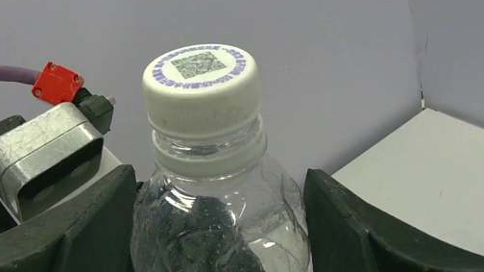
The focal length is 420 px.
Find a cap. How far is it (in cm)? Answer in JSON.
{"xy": [202, 78], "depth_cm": 10.2}
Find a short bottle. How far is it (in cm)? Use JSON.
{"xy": [218, 248], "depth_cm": 11.9}
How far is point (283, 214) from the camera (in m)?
0.125
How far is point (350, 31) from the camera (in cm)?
79.3
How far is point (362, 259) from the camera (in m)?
0.087
